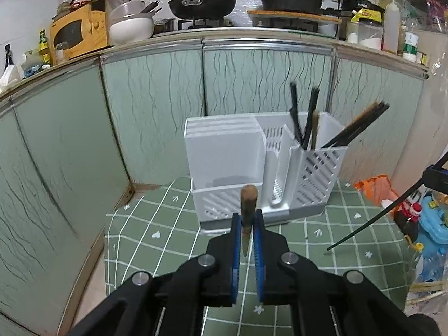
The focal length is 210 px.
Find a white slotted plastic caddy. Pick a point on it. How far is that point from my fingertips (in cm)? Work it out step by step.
Where the fingertips would meet: at (244, 224), depth: about 13.1 cm
White slotted plastic caddy: at (234, 151), depth: about 29.1 cm
Ahead = object depth - fingertip depth = 29.1 - 13.1 = 16.0 cm
Right of the fingertips: about -1.4 cm
Down from the fingertips: about -5.9 cm
Total distance = sqrt(ahead^2 + right^2 + down^2) = sqrt(16.0^2 + (-1.4)^2 + (-5.9)^2) = 17.1 cm
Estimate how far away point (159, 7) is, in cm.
93.7
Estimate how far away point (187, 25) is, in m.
0.820
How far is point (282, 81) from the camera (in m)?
0.674
